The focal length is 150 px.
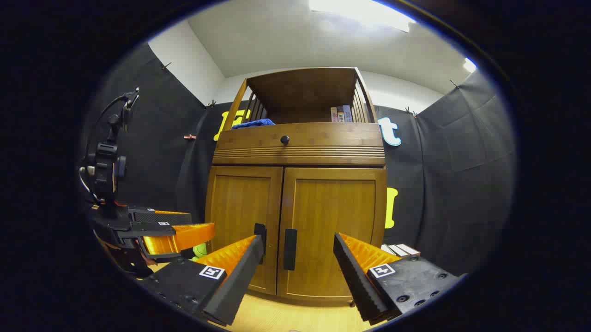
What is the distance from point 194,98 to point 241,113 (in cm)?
51.1

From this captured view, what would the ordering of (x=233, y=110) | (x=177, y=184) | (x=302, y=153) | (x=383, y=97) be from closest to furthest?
(x=302, y=153), (x=233, y=110), (x=177, y=184), (x=383, y=97)

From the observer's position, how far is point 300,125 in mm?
448

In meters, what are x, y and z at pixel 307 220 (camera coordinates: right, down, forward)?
(0.028, 0.150, 0.361)

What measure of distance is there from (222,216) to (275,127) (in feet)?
1.226

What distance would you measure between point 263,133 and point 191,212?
34.87 inches

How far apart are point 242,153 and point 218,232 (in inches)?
12.21

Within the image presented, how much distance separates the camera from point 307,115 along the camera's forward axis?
35.34 inches

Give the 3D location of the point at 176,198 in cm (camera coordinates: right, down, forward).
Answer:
(-83.5, 22.5, 75.3)

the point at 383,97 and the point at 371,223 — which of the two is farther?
the point at 383,97

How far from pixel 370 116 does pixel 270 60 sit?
6.545ft

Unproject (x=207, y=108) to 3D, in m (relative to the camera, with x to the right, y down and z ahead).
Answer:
(-0.828, -0.642, 1.081)

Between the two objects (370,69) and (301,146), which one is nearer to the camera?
(301,146)

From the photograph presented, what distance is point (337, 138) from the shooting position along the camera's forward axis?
40.6 cm

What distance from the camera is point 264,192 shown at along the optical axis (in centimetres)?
40.9

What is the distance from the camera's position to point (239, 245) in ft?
0.384

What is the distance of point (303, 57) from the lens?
147.0 centimetres

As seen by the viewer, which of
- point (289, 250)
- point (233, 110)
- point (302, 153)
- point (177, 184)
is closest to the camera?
point (289, 250)

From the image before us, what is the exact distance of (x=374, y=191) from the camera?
1.117 ft

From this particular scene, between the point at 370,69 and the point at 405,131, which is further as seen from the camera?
the point at 370,69

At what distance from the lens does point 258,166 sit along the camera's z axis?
44.0cm

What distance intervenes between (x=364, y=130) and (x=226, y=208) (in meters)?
0.503

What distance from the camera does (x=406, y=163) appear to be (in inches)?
33.10
